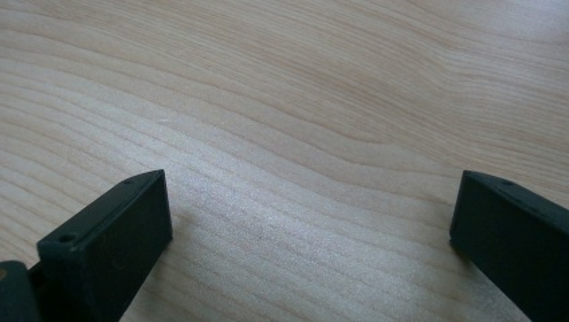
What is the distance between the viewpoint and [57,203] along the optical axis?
109 millimetres

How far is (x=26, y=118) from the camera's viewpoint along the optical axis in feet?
0.410

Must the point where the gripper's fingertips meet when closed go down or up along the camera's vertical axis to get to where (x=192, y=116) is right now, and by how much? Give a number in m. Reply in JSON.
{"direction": "up", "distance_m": 0.026}

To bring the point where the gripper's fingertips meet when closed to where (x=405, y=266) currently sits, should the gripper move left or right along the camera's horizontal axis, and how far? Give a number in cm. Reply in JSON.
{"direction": "right", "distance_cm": 3.3}

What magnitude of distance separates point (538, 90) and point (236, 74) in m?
0.136

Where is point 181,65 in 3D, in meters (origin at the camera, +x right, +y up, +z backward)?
(-0.048, 0.045, -0.136)

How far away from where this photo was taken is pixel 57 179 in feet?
0.371

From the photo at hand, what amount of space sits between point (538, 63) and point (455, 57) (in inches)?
1.49

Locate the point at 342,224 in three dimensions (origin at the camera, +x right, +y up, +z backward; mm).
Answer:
(21, -23, -105)

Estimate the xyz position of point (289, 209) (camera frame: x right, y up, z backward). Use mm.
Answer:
(2, -18, -107)

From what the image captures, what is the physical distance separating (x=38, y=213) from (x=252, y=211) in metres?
0.080

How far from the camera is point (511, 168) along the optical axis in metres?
0.114

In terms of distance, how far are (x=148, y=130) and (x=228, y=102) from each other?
36 millimetres

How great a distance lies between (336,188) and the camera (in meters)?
0.111

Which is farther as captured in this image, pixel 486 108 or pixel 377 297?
pixel 486 108

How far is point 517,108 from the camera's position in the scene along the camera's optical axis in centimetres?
12.5

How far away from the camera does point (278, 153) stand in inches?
4.60

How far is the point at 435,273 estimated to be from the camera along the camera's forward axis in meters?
0.098

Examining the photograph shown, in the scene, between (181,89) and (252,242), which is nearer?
(252,242)

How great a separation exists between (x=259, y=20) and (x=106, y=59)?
77 mm

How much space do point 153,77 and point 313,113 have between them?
0.075 m

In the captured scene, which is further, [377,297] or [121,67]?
[121,67]

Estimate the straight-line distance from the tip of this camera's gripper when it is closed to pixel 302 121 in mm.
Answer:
25

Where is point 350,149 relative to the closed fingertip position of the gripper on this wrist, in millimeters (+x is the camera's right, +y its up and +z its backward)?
(18, 11, -5)

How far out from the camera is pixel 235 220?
0.106 meters
